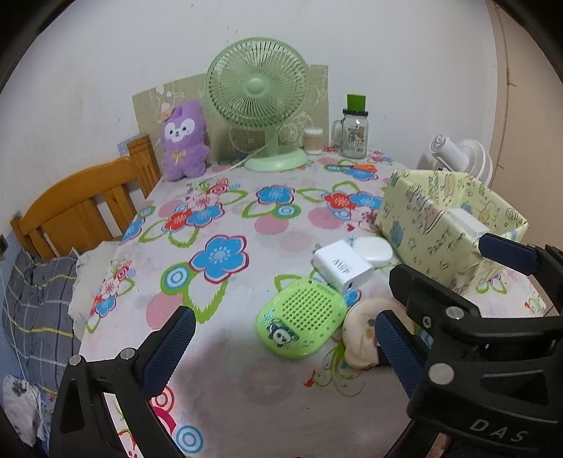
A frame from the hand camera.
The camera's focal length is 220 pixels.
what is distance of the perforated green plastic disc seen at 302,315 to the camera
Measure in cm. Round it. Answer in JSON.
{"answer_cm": 20}
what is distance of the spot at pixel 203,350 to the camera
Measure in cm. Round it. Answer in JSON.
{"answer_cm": 19}
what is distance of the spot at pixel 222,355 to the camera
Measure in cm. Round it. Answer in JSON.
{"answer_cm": 18}
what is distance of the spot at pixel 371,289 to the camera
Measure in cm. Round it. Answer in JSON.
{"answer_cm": 23}
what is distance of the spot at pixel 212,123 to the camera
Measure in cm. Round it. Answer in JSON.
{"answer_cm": 54}
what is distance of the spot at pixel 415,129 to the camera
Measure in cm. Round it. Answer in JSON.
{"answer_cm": 65}
